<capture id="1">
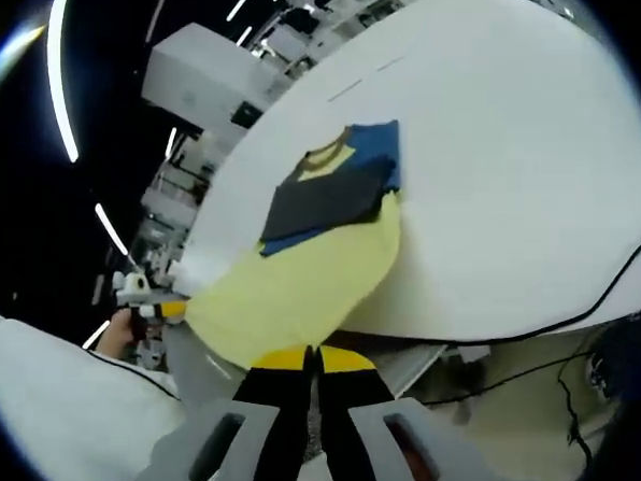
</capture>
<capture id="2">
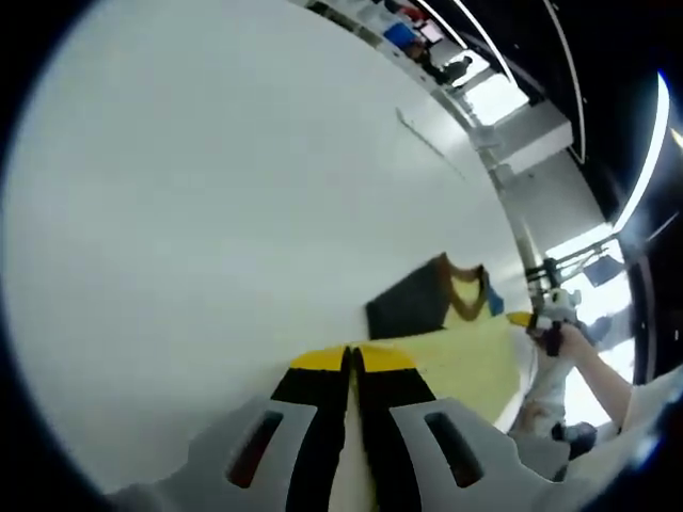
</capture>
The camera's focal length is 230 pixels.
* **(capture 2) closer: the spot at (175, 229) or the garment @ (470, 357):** the spot at (175, 229)
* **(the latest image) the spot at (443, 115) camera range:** 2.4 feet
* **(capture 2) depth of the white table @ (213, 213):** 0.3 feet
